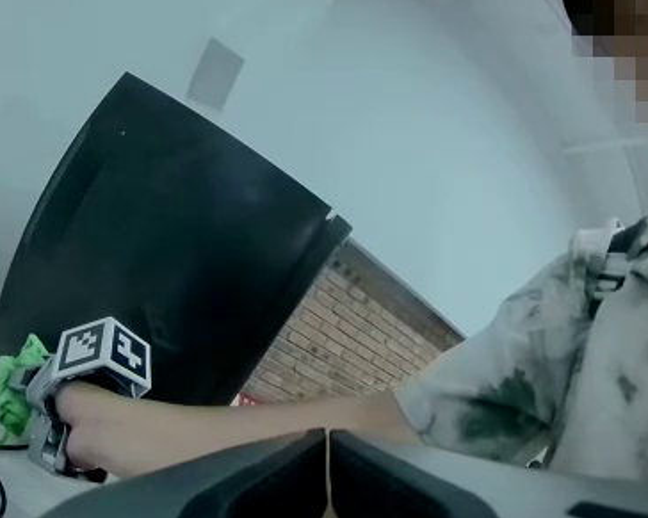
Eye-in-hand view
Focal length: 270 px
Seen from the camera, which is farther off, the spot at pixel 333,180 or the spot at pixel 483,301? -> The spot at pixel 483,301
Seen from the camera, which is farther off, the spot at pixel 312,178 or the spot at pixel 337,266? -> The spot at pixel 337,266
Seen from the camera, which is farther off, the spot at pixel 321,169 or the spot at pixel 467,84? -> The spot at pixel 467,84
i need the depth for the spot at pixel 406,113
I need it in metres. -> 1.22 m
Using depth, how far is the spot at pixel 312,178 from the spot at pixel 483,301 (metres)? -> 1.22 m
